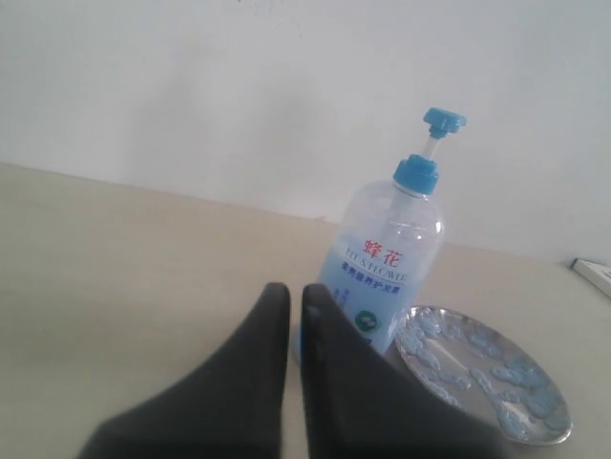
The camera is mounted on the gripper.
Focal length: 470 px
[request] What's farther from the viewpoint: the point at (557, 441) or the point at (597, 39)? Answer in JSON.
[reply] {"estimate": "point at (597, 39)"}
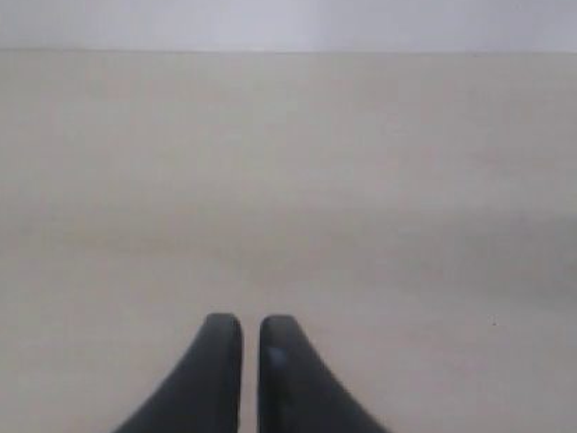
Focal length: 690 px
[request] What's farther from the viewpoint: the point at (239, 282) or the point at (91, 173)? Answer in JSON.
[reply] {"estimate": "point at (91, 173)"}
